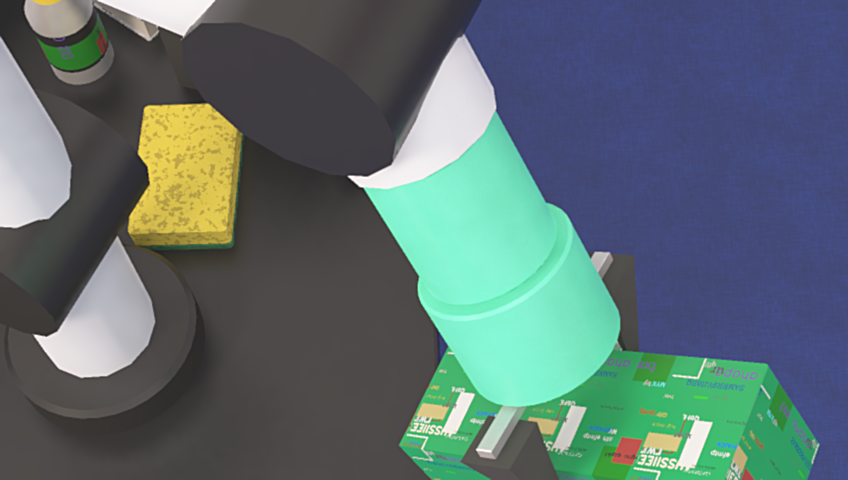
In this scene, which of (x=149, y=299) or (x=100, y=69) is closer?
(x=149, y=299)

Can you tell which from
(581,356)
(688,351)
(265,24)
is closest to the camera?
(265,24)

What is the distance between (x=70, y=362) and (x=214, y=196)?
160 millimetres

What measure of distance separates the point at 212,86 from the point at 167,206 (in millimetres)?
444

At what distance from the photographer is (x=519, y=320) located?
0.719 metres

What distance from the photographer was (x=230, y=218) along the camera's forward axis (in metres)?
1.095

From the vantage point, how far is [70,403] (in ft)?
3.331

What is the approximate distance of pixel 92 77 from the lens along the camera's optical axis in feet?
3.879

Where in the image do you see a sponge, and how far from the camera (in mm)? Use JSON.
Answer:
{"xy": [188, 179], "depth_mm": 1102}

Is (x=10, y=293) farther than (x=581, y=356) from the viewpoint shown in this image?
Yes

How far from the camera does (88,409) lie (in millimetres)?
1012

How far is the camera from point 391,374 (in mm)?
1043

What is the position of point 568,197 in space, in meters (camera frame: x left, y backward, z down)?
(-0.173, -1.896, -0.051)

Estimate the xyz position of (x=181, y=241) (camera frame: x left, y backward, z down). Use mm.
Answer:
(167, -1095, 1)

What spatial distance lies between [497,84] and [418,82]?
53.65 inches

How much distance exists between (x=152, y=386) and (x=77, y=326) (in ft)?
0.253

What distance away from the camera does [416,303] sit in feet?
3.501

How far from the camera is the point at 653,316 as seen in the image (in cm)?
180.7
